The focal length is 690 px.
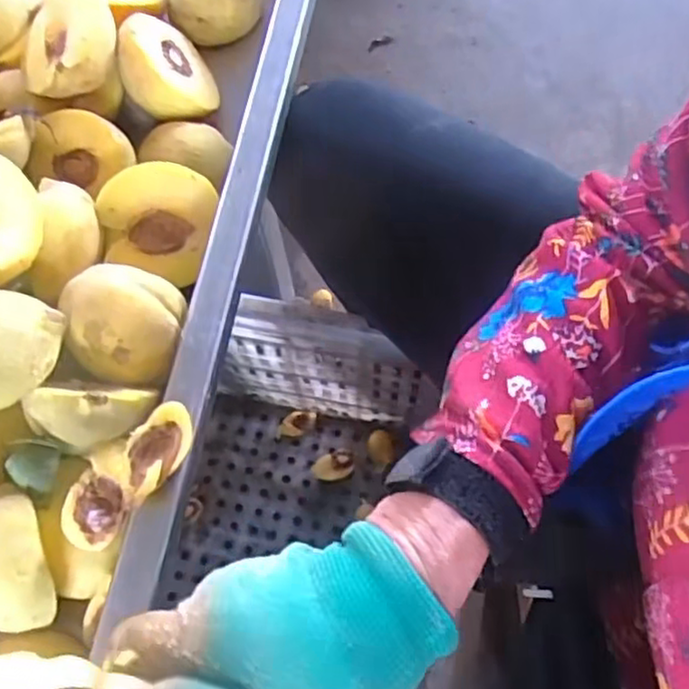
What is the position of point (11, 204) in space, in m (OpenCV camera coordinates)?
(-0.166, -0.070, 0.338)

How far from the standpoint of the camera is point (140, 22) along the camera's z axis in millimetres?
429

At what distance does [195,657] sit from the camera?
0.23m

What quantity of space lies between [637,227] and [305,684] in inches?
8.71

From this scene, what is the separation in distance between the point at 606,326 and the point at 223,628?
18.7 centimetres

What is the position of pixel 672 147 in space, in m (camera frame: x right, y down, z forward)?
(0.136, -0.082, 0.280)

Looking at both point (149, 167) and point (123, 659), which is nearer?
point (123, 659)

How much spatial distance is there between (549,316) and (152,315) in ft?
0.63

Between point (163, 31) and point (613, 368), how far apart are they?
1.159ft

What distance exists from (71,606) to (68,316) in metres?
0.14

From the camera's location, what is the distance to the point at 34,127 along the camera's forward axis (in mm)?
408

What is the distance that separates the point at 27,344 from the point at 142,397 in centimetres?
5.9

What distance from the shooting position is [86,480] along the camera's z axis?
32.7cm

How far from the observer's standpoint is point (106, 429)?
0.34 meters

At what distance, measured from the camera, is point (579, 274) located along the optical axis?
0.977ft

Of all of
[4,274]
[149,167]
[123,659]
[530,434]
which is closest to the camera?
[123,659]

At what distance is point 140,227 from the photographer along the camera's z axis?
395 millimetres

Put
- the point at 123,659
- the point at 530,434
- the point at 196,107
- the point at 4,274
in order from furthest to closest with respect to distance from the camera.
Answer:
the point at 196,107 → the point at 4,274 → the point at 530,434 → the point at 123,659

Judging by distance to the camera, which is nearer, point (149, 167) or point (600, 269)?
point (600, 269)

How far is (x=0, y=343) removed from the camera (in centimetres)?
32.0

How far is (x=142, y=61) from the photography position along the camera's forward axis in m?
0.42

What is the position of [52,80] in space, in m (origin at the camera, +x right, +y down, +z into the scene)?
(-0.180, -0.163, 0.415)
